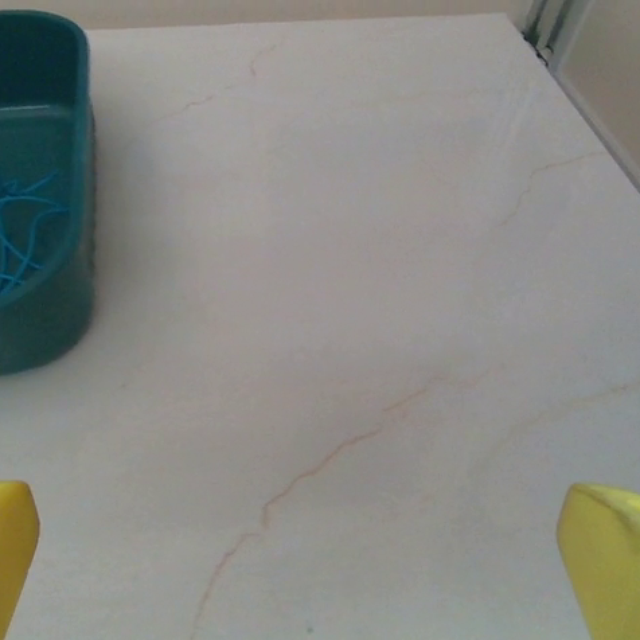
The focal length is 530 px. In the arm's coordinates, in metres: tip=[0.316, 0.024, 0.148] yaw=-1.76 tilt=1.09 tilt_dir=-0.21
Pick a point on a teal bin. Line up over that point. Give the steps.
Teal bin: pixel (7, 70)
Where the gripper would land: (282, 613)
Error right in the picture ≈ -0.191 m
Error up in the picture ≈ 0.312 m
Picture right, in the arm's axes = (cos(yaw), sin(yaw)) = (cos(-1.76), sin(-1.76)) = (-0.188, -0.982)
Picture up, in the arm's axes = (-sin(yaw), cos(yaw)) = (0.982, -0.188)
Move = error right * picture right + error up * picture up = -0.191 * (-0.188, -0.982) + 0.312 * (0.982, -0.188) = (0.342, 0.129) m
Target = tip + move = (0.316, 0.024) + (0.342, 0.129) = (0.658, 0.153) m
Distance to move = sqrt(0.342^2 + 0.129^2) = 0.366 m
Lined up already (within 0.02 m)? 0.366 >= 0.02, so no
